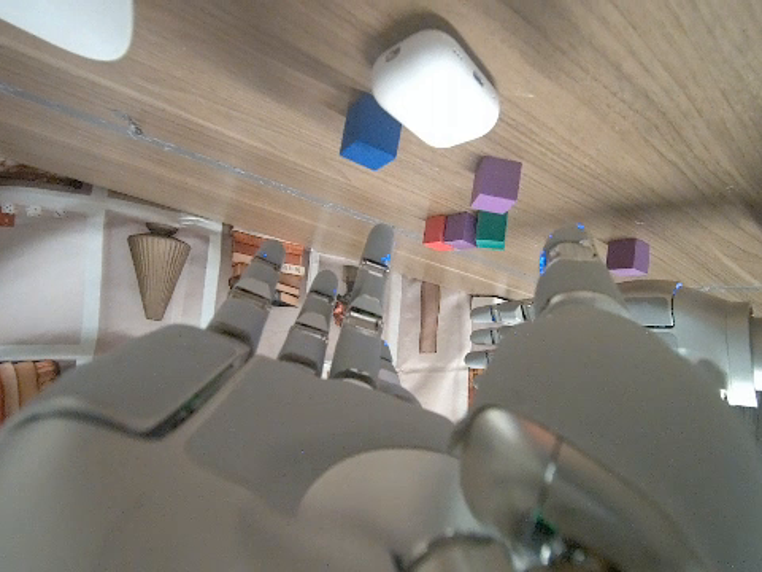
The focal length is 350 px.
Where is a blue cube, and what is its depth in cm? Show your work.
Position in the image: (370, 132)
Opposite edges: (345, 126), (399, 139)
Apparent size = √((399 - 345)² + (139 - 126)²) = 56 px
Actual size ≈ 3.1 cm
Distance from the camera = focal length · actual size / apparent size = 350 · 3.1 / 56 = 19.4 cm
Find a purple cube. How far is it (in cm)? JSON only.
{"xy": [496, 181], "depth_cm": 23.1}
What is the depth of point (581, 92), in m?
0.165
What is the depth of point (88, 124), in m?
0.298
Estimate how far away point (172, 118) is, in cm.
26.0
